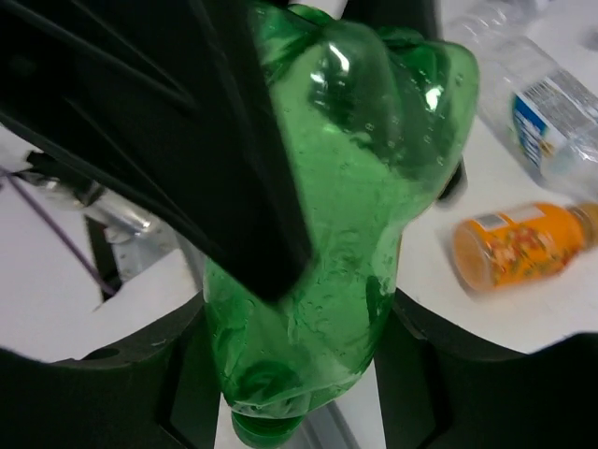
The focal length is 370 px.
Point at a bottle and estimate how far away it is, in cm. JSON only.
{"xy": [524, 243], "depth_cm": 27.7}
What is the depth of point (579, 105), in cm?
31.2
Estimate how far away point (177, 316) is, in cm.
10.0
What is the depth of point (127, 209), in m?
0.481
